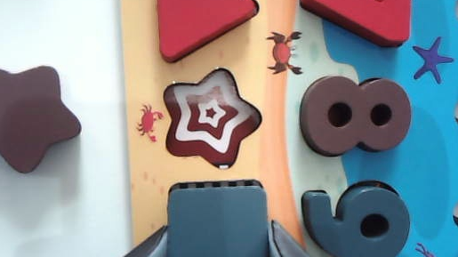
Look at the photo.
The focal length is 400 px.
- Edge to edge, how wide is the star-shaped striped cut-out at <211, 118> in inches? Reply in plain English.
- My estimate is 1.3 inches.
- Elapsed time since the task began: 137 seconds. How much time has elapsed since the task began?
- The elapsed time since the task began is 137 seconds.
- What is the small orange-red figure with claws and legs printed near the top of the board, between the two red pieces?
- It is a printed picture of a crab.
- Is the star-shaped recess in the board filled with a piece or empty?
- Empty.
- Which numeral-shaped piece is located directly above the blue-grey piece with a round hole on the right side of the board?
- The brown figure eight.
